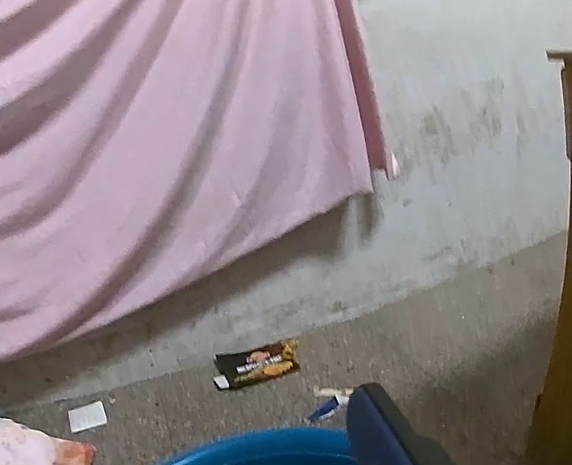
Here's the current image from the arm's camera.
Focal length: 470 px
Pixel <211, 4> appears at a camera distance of 0.96 m.
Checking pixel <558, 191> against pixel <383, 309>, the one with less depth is pixel <383, 309>.
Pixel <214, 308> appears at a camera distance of 1.19 m.
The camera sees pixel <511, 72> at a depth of 1.39 m.
